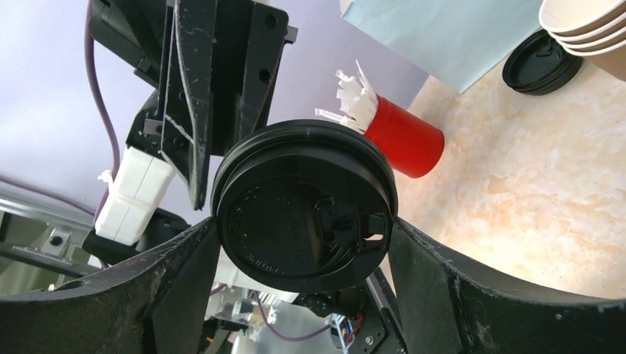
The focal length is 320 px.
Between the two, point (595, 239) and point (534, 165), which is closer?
point (595, 239)

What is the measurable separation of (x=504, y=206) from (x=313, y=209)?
390mm

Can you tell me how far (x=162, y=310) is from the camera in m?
0.085

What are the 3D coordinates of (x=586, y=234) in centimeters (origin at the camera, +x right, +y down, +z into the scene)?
(28.8, 5.8, 33.2)

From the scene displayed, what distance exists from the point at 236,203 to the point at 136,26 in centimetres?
18.8

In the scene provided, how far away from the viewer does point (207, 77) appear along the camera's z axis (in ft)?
0.544

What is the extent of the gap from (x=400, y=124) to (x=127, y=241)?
0.447 meters

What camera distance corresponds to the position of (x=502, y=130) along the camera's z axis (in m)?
0.475

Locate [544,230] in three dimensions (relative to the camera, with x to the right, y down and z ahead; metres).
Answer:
(0.271, 0.060, 0.371)

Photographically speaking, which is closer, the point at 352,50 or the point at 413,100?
the point at 352,50

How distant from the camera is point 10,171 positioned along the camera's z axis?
27.54 inches

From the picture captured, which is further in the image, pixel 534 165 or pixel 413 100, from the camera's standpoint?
pixel 413 100

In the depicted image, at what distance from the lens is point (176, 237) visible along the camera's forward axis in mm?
113

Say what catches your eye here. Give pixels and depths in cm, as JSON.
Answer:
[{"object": "lid", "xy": [303, 206], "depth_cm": 13.4}]

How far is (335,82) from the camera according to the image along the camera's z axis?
727 millimetres

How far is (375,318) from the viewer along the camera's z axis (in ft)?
1.803

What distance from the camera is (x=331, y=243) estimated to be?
14.2 centimetres

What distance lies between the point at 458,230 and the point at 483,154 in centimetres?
12.5
